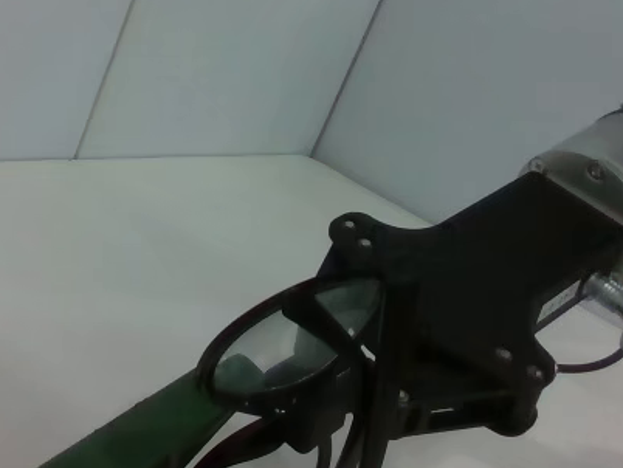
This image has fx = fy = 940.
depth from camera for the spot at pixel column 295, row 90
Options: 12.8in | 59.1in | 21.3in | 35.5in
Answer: 35.5in
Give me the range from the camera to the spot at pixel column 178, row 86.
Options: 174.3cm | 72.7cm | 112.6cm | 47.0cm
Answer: 72.7cm
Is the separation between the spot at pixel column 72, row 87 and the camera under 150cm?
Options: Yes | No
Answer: Yes
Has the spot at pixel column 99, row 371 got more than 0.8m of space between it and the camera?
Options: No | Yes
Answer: No
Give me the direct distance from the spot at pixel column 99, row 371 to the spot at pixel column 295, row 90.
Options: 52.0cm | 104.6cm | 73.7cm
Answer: 52.0cm
